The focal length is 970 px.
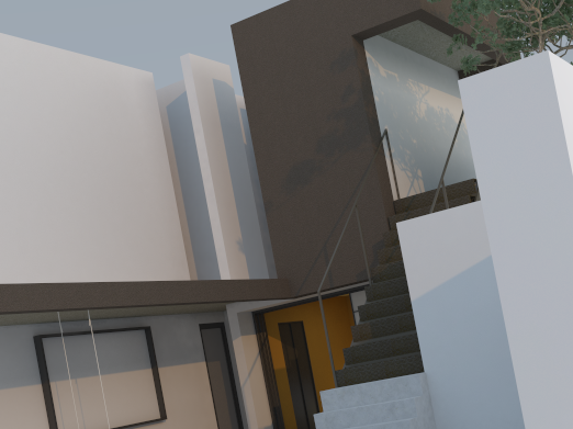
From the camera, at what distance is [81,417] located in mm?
11862

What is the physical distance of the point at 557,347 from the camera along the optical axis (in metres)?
4.65

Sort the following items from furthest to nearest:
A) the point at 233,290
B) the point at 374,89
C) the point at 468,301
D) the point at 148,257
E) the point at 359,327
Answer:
the point at 148,257
the point at 374,89
the point at 233,290
the point at 359,327
the point at 468,301

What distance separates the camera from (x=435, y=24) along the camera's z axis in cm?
1263

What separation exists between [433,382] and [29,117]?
627 cm

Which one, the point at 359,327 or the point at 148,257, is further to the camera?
the point at 148,257

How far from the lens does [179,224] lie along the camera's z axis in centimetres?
1446

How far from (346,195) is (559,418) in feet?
26.0

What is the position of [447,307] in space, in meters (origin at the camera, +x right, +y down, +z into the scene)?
(1.56, 0.90, 9.30)

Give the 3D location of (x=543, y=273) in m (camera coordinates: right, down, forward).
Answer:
(1.27, 0.29, 4.71)

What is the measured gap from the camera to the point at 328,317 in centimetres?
1572

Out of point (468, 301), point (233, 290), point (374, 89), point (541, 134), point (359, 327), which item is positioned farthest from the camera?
point (374, 89)

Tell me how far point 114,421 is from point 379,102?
5.31m

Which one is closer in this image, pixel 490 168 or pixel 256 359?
pixel 490 168

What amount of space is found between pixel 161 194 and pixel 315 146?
9.03ft

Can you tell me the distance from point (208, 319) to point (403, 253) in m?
5.50

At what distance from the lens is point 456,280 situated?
9266 mm

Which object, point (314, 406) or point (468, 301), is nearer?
point (468, 301)

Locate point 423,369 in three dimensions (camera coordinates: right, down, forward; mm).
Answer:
(1373, 1549, 9599)

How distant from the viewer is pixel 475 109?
496 centimetres

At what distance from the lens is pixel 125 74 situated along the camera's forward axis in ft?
47.0

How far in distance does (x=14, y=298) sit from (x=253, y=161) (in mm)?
7946

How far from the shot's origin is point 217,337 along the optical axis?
47.9 feet
